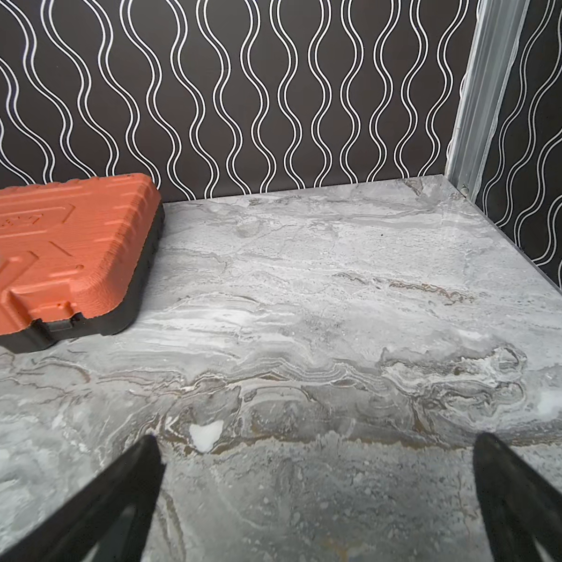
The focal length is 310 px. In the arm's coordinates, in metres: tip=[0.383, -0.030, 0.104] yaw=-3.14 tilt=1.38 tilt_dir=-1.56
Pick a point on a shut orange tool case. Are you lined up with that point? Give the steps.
Shut orange tool case: pixel (5, 257)
Going straight down, the gripper lands at: (327, 553)
Error right in the image ≈ -0.244 m
Error up in the image ≈ 0.151 m
Image right, in the arm's axes = (cos(yaw), sin(yaw)) = (cos(-3.14), sin(-3.14)) = (-1.000, -0.002)
Image up, in the arm's axes = (-sin(yaw), cos(yaw)) = (0.002, -1.000)
Move = error right × image right + error up × image up = -0.244 × (-1.000, -0.002) + 0.151 × (0.002, -1.000) = (0.244, -0.151) m
Goal = tip + move = (0.383, -0.030) + (0.244, -0.151) = (0.627, -0.181) m
Length of the move = √(0.244² + (-0.151)²) = 0.287 m
Lined up (within 0.02 m)? 0.287 ≥ 0.02, so no
